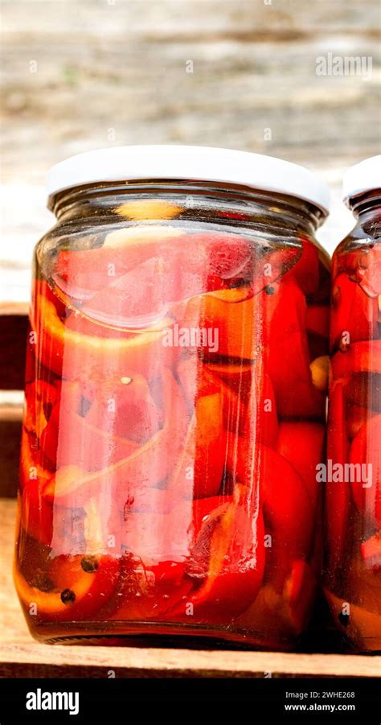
The longest measurement of the white metal lid at x=189, y=169 is around 8.2 cm.
The longest measurement of the glass jar at x=175, y=400 is around 14.3 cm.
The span of the glass jar at x=175, y=400 from edge to edge is 8.8 cm.
